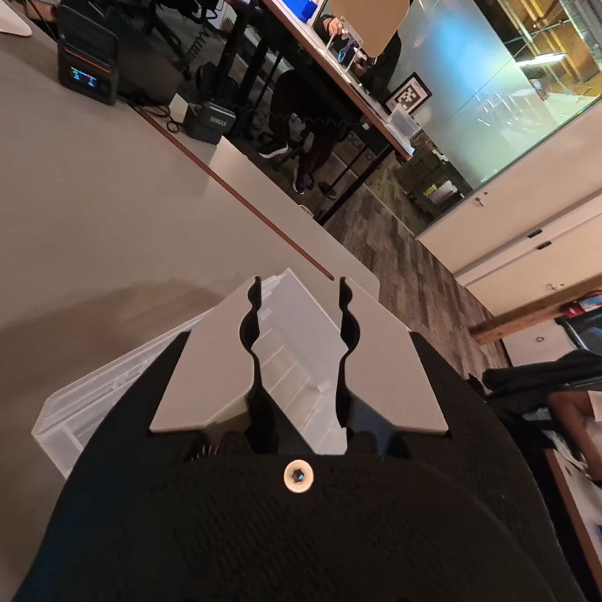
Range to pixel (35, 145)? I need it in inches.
13.4 inches.
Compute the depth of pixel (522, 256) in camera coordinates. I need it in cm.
366.6 centimetres.
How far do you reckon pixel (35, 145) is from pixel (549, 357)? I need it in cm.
470.1 centimetres.
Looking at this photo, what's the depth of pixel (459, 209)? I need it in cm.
354.3 centimetres.
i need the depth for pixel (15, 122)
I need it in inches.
13.4 inches.
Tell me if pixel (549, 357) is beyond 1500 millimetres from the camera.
Yep.
